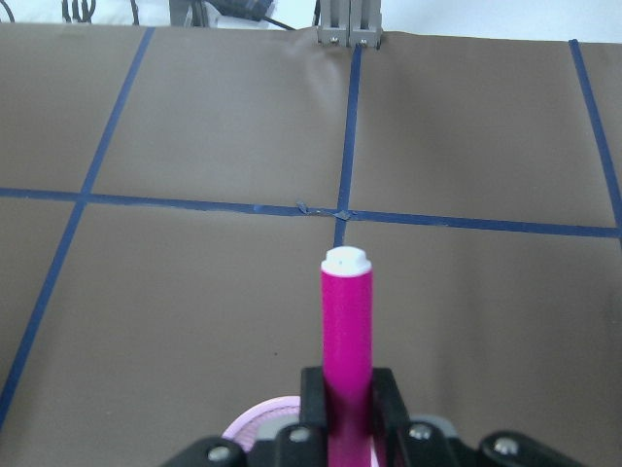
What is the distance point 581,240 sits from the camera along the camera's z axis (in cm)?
38.3

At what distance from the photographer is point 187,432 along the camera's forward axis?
32.5cm

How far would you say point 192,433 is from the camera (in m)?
0.325

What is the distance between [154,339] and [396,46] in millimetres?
389

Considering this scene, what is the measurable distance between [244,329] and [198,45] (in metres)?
0.336

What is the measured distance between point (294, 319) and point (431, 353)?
0.109 meters

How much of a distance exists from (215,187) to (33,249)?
0.169 meters

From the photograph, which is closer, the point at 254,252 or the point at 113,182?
the point at 254,252

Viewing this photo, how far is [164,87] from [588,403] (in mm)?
484

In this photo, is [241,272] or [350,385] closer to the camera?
[350,385]

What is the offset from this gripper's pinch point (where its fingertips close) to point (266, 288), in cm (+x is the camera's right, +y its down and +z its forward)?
(-5.2, -1.2, 21.4)

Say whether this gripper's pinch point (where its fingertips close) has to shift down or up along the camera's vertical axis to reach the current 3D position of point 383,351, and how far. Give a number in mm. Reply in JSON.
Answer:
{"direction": "down", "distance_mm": 33}

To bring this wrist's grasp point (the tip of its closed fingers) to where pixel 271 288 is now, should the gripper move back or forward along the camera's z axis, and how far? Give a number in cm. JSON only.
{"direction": "forward", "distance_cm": 21.4}

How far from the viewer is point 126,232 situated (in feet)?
1.323

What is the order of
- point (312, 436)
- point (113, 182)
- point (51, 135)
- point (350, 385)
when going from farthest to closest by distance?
point (51, 135)
point (113, 182)
point (350, 385)
point (312, 436)

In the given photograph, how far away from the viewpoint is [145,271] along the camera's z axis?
38.5 cm

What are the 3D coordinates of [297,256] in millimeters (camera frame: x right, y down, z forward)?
(-16, 22, 386)

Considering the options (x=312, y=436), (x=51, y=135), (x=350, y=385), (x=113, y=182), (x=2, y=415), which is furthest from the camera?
(x=51, y=135)

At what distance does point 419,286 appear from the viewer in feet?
1.212

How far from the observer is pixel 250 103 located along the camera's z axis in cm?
46.7

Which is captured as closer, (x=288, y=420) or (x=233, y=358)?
(x=288, y=420)

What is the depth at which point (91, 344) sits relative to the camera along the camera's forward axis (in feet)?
1.173

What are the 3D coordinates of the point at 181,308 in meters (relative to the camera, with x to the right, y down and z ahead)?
(-0.111, 0.064, 0.369)

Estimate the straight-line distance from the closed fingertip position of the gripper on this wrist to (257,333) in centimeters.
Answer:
20.6

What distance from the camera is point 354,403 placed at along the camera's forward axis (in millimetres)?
143

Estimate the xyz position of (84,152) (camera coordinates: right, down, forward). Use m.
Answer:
(-0.232, -0.078, 0.446)

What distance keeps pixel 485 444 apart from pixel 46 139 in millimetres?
493
